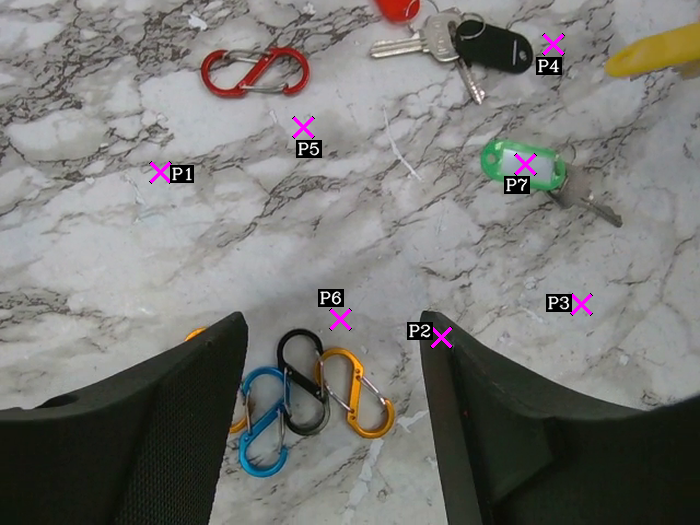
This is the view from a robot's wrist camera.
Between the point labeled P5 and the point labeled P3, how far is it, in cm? 18.0
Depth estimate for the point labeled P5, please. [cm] 21.4
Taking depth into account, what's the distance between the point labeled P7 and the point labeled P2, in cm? 15.6
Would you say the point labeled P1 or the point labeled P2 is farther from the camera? point labeled P1
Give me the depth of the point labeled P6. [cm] 21.5
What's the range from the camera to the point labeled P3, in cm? 24.0
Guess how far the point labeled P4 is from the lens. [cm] 24.1
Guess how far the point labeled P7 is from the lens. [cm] 23.3
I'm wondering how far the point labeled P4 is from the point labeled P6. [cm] 19.7
